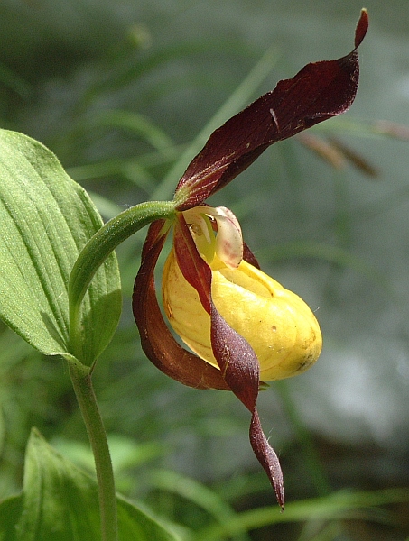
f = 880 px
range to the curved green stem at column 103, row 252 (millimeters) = 162
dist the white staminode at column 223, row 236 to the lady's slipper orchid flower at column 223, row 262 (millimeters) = 10
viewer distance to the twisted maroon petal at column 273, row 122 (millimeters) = 160
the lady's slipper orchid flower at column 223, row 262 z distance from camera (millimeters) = 187
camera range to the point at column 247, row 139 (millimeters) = 165
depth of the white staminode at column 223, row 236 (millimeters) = 178
